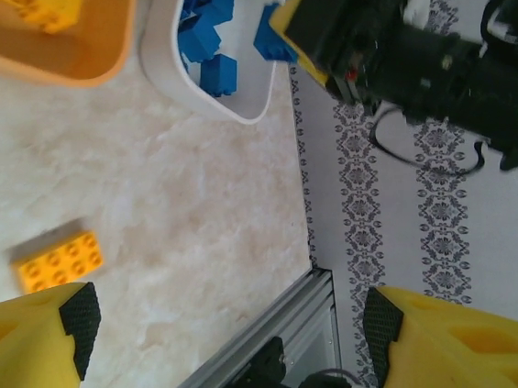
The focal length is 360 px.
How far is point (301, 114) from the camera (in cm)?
70.3
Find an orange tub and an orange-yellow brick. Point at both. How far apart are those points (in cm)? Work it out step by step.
Orange tub: pixel (84, 55), depth ≈ 30.3 cm
Orange-yellow brick: pixel (62, 263), depth ≈ 28.3 cm
Offset in the image plane ≈ 17.1 cm
Depth offset = 30.3 - 28.3 = 2.0 cm
Straight-line distance = √(offset in the image plane² + depth offset²) = √(17.1² + 2.0²) = 17.2 cm
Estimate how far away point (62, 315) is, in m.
0.076
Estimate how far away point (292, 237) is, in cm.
61.0
